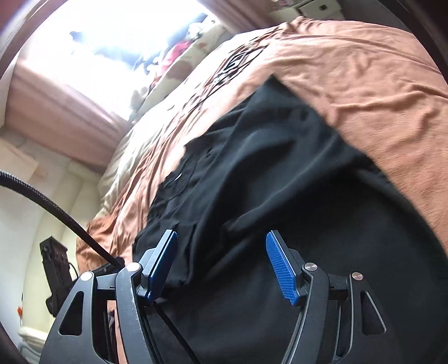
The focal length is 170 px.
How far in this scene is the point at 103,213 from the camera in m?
1.107

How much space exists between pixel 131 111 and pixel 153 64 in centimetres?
48.9

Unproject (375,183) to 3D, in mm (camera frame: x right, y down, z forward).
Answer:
(139, -7, 118)

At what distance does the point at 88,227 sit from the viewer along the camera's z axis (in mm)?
1008

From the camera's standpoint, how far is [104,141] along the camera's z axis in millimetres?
1214

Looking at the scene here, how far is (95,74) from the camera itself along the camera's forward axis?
108.3 cm

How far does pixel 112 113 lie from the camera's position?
4.049 feet

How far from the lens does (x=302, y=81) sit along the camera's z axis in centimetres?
23.5

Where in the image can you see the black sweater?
[280, 173]

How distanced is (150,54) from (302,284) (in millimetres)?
1938

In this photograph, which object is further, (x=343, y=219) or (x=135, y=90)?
(x=135, y=90)

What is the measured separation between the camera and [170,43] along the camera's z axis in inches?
43.39

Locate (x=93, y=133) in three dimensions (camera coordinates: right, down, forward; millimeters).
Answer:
(-1046, -464, 1129)

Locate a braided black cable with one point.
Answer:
[42, 196]

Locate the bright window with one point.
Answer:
(111, 42)

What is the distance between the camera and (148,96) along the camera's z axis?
1.284 meters

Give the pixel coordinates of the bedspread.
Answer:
(349, 78)

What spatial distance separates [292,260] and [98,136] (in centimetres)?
158.4

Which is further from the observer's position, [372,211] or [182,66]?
[182,66]

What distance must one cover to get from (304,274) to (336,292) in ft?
0.065

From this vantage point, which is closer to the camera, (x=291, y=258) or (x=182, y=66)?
(x=291, y=258)
